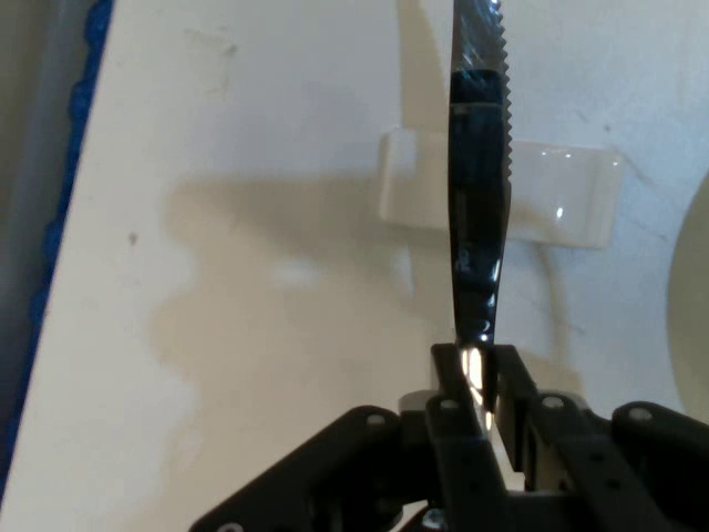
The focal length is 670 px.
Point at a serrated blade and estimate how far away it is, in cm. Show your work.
Location: (479, 130)
Edges: (449, 173), (509, 173)
Size in pixels = 509 - 449 = 60 px
Real size ≈ 1.5 cm
Depth = focal length * real size / size in pixels = 670 * 1.5 / 60 = 16.8 cm
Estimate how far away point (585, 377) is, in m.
0.235
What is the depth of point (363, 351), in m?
0.244
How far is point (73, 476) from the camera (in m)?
0.266
